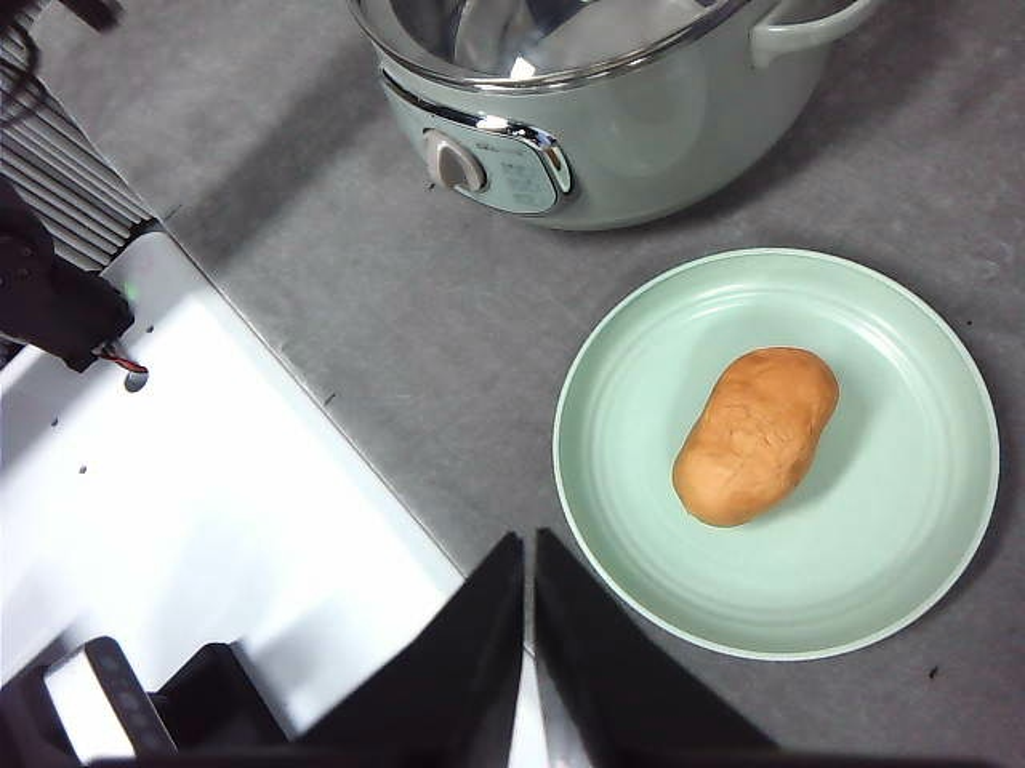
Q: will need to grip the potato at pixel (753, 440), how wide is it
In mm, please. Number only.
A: 49
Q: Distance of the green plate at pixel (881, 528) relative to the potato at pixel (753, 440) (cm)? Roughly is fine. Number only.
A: 8
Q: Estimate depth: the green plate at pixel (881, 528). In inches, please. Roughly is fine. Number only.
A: 13
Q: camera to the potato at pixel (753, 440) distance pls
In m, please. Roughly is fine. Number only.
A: 0.32
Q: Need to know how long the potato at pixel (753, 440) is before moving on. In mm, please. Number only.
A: 88
